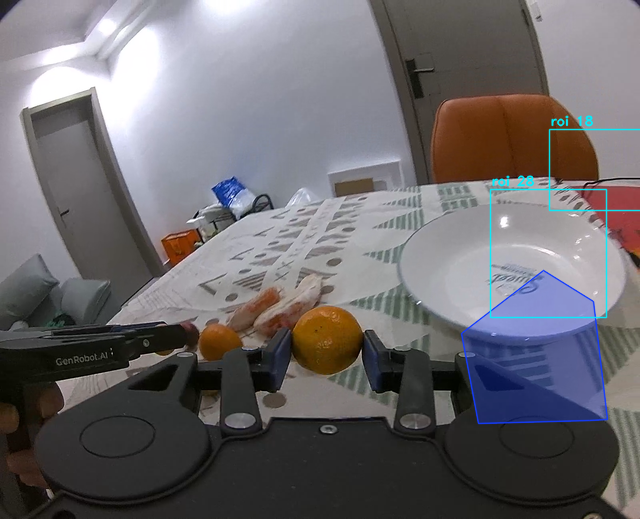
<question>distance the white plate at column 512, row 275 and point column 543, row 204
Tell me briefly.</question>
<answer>Estimated: 0.6 ft.</answer>
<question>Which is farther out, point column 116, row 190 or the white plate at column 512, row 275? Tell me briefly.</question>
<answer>Point column 116, row 190, I'd say.</answer>
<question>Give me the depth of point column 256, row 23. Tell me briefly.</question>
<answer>Maybe 4.6 ft.</answer>
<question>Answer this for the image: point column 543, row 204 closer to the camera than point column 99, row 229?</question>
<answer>yes</answer>
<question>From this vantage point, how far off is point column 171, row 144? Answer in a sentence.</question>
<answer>The camera is 6.7 ft from point column 171, row 144.</answer>
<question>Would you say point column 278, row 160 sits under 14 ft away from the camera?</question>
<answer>yes</answer>
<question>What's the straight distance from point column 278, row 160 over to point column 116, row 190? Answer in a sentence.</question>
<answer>It's about 5.4 ft.</answer>
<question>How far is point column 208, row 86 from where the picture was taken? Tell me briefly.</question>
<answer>Somewhere near 5.6 ft.</answer>
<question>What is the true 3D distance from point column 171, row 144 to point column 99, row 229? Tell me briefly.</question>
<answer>Best guess: 3.3 ft.</answer>
